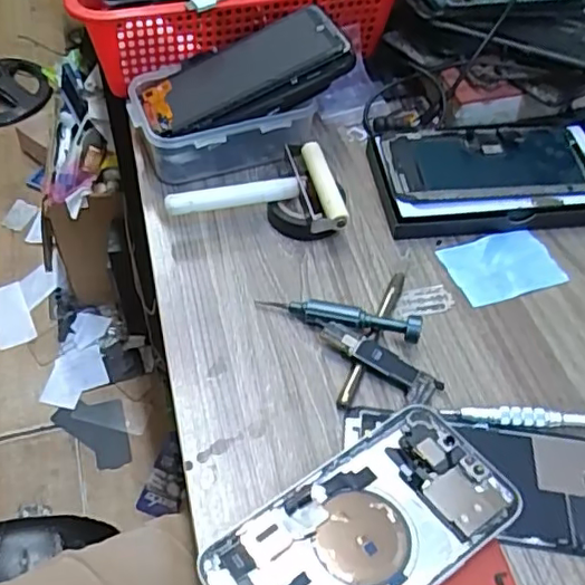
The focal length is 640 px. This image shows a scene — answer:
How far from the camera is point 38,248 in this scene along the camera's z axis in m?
1.401

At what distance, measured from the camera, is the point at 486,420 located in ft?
1.280

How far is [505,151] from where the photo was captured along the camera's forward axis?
0.521 metres

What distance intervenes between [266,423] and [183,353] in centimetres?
7.3

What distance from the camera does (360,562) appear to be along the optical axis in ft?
0.985

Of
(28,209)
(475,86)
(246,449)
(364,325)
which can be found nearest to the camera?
(246,449)

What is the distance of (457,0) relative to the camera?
1.761 feet

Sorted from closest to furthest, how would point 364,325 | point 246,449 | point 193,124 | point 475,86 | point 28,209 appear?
point 246,449, point 364,325, point 193,124, point 475,86, point 28,209

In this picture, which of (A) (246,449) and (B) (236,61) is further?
(B) (236,61)

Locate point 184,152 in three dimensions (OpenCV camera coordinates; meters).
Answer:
(-0.082, -0.106, 0.478)

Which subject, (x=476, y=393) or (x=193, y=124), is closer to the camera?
(x=476, y=393)

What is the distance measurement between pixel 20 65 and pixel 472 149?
5.507ft

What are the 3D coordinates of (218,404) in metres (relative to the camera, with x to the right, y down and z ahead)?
(-0.046, 0.069, 0.390)

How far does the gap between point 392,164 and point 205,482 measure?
0.908 ft

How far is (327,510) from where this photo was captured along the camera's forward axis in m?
0.315

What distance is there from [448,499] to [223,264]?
0.221 metres

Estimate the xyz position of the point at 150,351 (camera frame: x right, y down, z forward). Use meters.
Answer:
(-0.282, 0.116, 1.240)

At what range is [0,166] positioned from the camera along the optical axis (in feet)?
5.140

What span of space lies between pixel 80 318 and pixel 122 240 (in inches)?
11.05

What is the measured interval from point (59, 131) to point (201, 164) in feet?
2.686

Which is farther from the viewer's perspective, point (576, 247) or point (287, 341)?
point (576, 247)

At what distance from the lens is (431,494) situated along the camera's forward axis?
318 mm

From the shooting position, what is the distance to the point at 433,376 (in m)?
0.406
